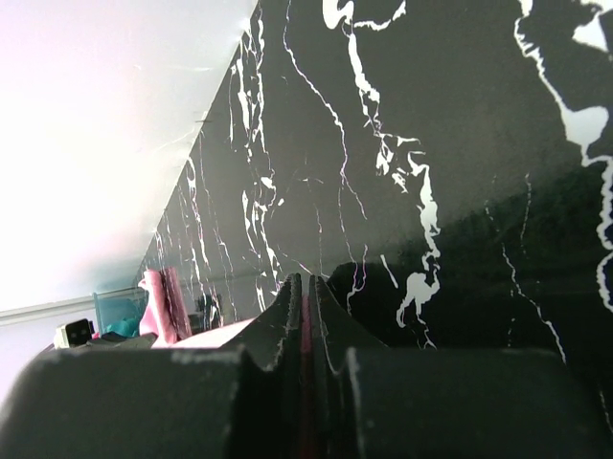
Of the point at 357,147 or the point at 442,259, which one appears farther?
the point at 357,147

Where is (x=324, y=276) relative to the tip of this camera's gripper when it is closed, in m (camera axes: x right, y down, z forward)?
(0.007, -0.002, 0.000)

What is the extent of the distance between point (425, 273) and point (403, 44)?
63mm

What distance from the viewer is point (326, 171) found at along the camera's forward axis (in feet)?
0.459

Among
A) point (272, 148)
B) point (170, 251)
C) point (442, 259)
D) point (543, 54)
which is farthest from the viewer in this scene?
point (170, 251)

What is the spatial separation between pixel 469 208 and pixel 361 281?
0.050m

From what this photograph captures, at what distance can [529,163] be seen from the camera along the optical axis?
0.077 metres

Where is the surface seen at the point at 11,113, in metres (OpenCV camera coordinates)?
(-0.166, -0.067, 0.205)

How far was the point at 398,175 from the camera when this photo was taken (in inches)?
4.27

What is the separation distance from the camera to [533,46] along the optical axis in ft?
0.240

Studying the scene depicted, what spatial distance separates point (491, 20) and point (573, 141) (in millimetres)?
32

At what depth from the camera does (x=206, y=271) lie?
0.300 meters

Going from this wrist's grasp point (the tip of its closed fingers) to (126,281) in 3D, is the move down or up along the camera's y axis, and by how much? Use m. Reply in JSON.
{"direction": "down", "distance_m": 0.089}

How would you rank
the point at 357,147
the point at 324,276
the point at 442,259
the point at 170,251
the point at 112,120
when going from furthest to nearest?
the point at 170,251
the point at 112,120
the point at 324,276
the point at 357,147
the point at 442,259

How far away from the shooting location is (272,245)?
0.616 ft

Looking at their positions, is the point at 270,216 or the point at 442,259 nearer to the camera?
the point at 442,259

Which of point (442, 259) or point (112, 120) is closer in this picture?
point (442, 259)

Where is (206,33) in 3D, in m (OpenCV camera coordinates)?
(-0.052, -0.099, 0.185)

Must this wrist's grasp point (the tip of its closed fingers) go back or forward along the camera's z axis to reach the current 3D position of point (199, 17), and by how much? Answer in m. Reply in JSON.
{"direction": "forward", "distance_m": 0.025}

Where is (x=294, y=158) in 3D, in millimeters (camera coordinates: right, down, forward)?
(-7, -32, 159)

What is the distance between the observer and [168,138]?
27.4 centimetres

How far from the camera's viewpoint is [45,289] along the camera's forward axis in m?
0.696

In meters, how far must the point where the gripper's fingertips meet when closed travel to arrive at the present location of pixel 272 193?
0.053

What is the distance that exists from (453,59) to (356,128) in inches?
1.54

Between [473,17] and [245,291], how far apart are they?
0.184 metres

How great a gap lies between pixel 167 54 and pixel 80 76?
4.6cm

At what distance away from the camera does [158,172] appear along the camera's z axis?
1.071 ft
